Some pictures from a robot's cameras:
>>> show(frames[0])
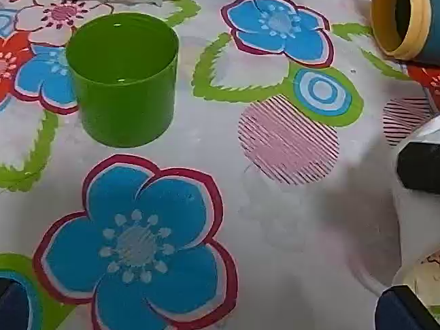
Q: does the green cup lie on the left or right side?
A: left
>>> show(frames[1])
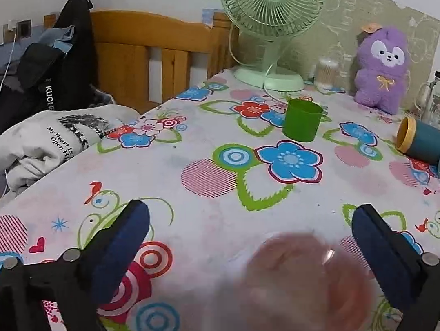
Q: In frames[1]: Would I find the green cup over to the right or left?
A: right
